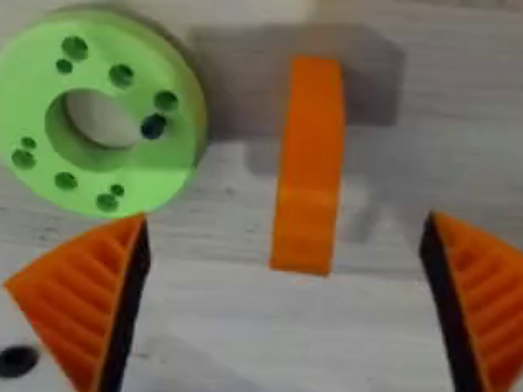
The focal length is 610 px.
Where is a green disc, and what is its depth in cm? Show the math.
Location: (88, 48)
Edge pixels: (18, 34), (176, 192)
Size in the image = sqrt((176 - 18)**2 + (192 - 34)**2) = 223 px
Real size ~ 8.5 cm
Depth = focal length * real size / size in the image = 610 * 8.5 / 223 = 23.3 cm
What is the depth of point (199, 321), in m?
0.33
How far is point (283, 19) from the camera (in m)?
0.24
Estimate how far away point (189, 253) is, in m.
0.30
